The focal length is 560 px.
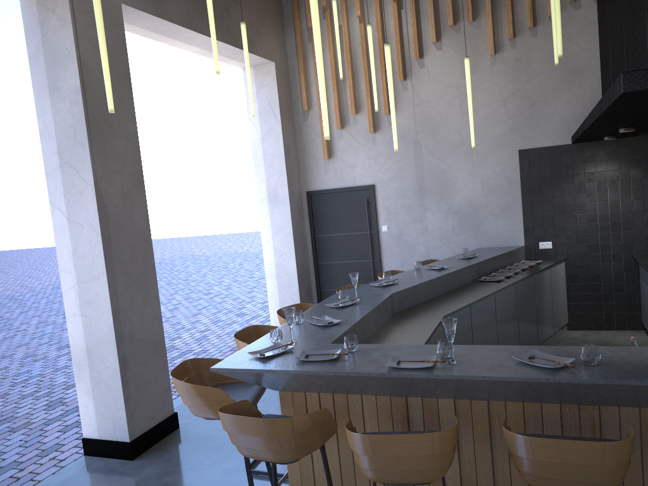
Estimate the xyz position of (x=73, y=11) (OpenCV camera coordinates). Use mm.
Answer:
(-1935, -1784, 4329)

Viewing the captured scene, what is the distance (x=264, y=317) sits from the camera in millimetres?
9773

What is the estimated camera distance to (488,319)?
5.29m

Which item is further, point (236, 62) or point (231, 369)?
point (236, 62)

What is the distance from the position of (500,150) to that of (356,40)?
2434mm

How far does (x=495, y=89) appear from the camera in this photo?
6998 mm

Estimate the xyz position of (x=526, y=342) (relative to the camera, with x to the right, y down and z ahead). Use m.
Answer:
(2.16, 1.06, 5.99)

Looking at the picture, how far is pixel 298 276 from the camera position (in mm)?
7853

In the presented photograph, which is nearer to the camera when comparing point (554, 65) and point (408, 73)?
point (554, 65)

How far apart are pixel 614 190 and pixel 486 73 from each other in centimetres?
208

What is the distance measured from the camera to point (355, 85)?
7.64 m

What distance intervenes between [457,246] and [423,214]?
0.61 metres

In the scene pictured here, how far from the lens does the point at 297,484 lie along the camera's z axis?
335 centimetres

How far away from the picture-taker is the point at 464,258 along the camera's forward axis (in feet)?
21.2

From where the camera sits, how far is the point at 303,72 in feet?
25.5

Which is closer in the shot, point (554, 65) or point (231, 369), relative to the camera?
point (231, 369)

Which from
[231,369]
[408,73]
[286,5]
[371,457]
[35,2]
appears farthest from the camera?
[286,5]

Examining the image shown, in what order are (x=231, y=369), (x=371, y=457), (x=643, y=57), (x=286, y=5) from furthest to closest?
(x=286, y=5)
(x=643, y=57)
(x=231, y=369)
(x=371, y=457)

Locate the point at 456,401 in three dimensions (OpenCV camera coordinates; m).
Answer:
(0.69, 0.83, 2.92)

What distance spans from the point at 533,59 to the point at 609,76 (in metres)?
1.70

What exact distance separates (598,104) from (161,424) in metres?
4.23

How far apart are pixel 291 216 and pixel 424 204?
1.82 metres

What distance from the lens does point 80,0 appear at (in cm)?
440
